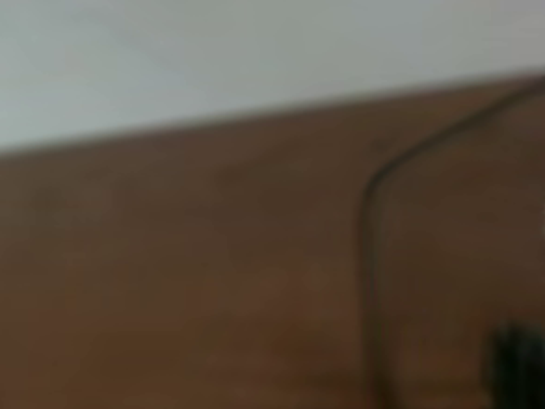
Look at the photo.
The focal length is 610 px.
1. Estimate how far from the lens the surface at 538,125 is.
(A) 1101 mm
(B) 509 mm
B
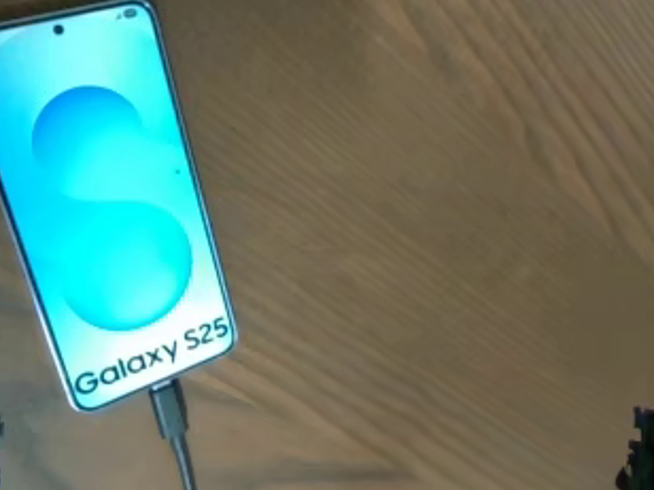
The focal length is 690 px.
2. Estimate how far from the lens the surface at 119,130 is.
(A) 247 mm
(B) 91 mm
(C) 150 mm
A
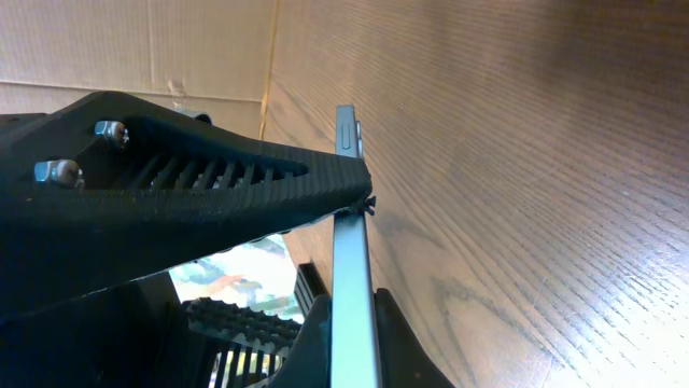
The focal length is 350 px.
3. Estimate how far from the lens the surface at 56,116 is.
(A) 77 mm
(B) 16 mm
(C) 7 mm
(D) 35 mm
A
